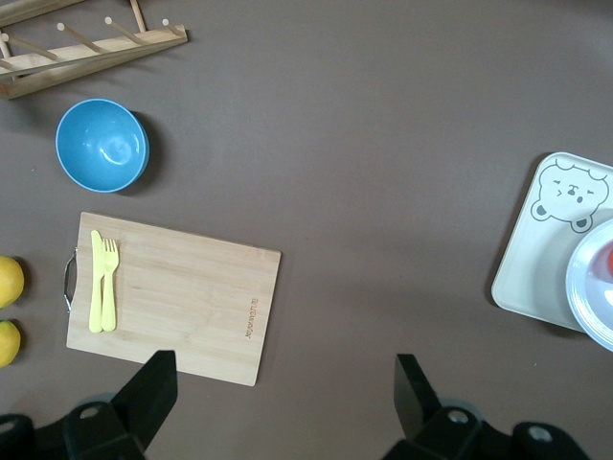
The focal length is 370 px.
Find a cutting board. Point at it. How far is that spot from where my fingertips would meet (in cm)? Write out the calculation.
Where the fingertips would meet: at (286, 374), depth ≈ 16.4 cm
Cutting board: at (192, 302), depth ≈ 61.4 cm
Ahead = object depth − fingertip depth = 61.4 − 16.4 = 45.0 cm
Right of the fingertips ≈ -18.4 cm
Down from the fingertips ≈ 5.1 cm
Straight-line distance = √(ahead² + right² + down²) = √(45.0² + (-18.4)² + 5.1²) = 48.9 cm
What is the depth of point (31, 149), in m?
0.597
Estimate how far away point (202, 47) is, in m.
0.572
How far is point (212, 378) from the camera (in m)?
0.634
